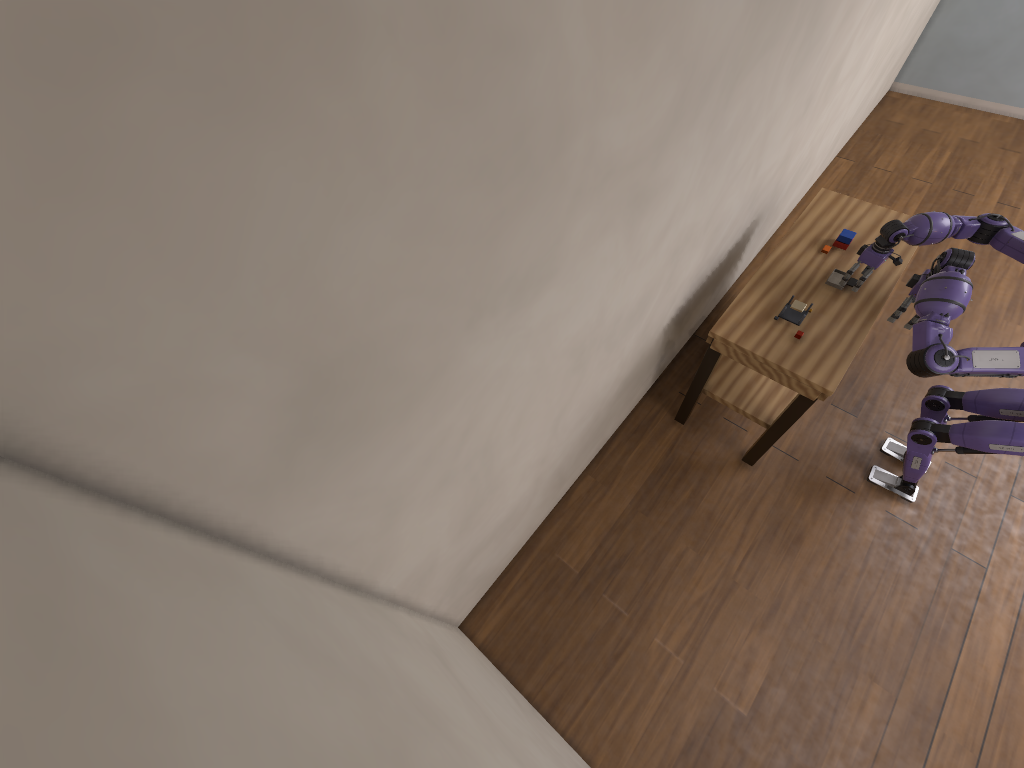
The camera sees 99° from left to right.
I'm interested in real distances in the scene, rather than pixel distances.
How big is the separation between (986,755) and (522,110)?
107.93 inches

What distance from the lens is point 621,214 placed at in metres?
1.056

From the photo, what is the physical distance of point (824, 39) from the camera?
160.6cm

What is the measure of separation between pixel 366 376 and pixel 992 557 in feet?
9.498

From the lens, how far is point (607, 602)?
80.82 inches

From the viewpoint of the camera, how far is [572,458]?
2.040 metres

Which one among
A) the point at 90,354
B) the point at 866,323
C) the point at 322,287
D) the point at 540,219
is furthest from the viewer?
the point at 866,323

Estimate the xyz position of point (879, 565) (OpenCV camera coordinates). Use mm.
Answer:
(1709, 844, 2036)

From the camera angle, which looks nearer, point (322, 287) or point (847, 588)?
point (322, 287)

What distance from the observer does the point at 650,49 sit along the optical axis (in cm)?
78.6

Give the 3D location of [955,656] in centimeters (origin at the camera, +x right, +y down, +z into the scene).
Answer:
(185.5, 114.0, 183.1)

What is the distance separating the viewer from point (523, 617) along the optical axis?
6.725 ft

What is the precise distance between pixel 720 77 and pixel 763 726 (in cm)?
229.9

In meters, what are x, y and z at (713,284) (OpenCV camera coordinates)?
(1.139, -0.562, 2.474)

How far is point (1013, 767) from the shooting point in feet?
5.377

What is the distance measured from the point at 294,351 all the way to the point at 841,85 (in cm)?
306.9

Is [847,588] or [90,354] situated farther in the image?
[847,588]

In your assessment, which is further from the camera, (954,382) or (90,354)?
(954,382)

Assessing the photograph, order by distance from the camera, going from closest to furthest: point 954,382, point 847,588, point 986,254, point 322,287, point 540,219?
point 322,287
point 540,219
point 847,588
point 954,382
point 986,254

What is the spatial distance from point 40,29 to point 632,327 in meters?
1.572

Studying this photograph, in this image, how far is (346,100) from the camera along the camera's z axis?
43.2 centimetres

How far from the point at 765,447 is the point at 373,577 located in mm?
1935

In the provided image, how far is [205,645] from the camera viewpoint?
0.381 metres
